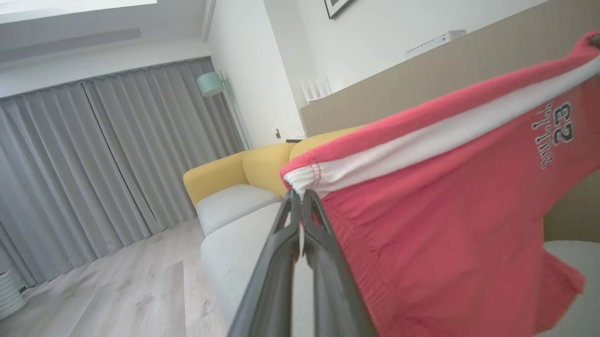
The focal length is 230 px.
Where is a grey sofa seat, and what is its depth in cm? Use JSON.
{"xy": [230, 206], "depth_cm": 172.6}
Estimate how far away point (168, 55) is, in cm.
289.2
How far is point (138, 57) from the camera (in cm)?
274.1
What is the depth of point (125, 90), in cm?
275.7
